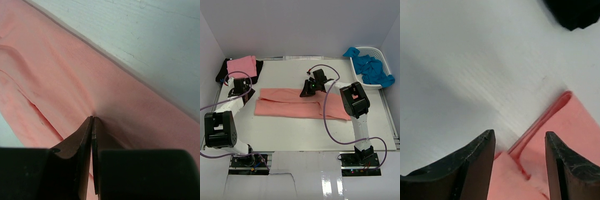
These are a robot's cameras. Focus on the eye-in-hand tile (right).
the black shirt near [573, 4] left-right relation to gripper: right
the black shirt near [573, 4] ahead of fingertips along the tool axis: 5 in
